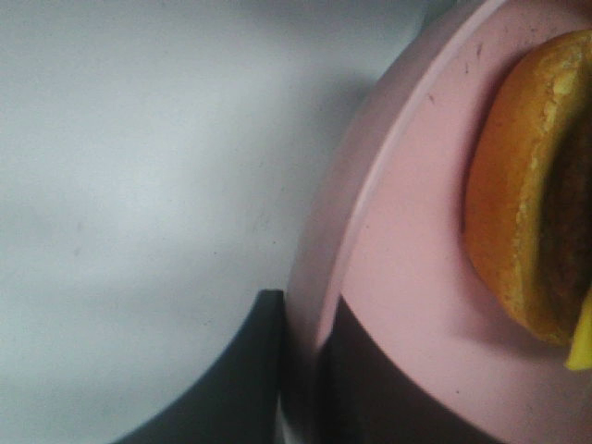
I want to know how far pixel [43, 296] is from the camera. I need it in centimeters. 17.4cm
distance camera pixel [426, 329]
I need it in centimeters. 15.3cm
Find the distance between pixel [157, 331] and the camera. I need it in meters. 0.204m
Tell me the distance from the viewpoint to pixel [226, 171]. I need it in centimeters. 20.7cm
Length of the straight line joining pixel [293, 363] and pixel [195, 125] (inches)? 5.0in
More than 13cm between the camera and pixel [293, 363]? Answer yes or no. no
